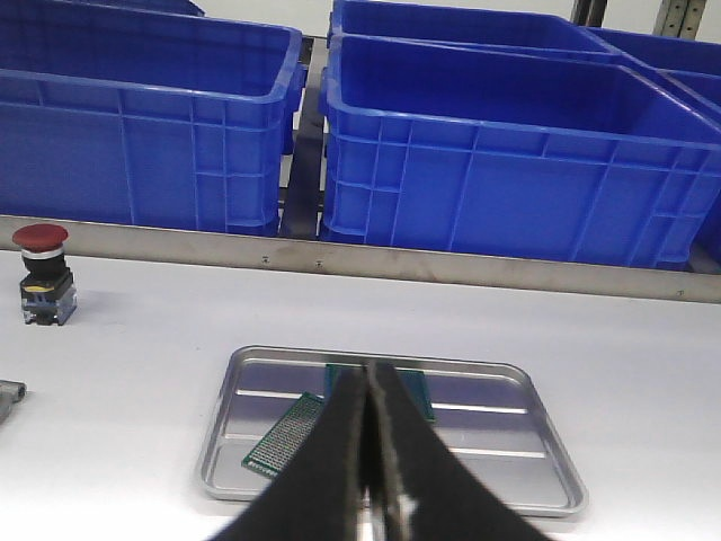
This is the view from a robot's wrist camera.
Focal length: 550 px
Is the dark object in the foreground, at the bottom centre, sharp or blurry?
It looks blurry.
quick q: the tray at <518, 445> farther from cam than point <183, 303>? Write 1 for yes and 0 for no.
0
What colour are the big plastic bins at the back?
Blue
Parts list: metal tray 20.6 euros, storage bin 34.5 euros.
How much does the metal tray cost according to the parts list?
The metal tray costs 20.6 euros.
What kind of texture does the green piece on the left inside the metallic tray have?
It is covered in a fine pattern of small dots.
